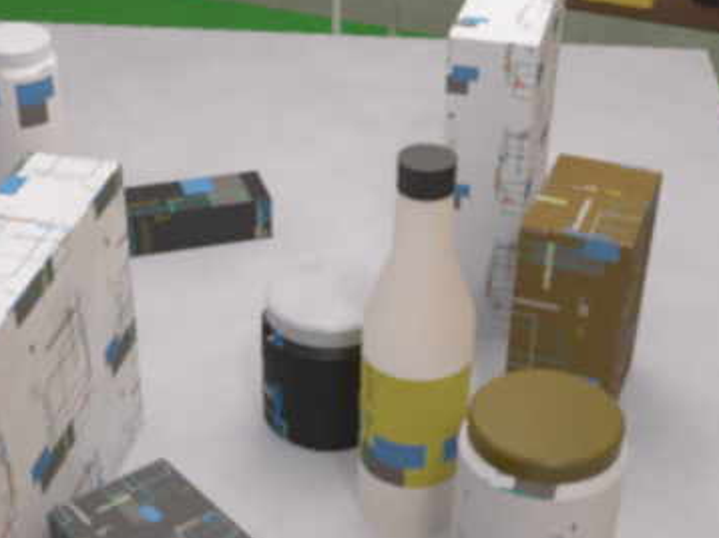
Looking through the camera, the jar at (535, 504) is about 26 inches away.
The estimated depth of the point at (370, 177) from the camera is 45 inches.
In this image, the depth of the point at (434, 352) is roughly 28 inches.
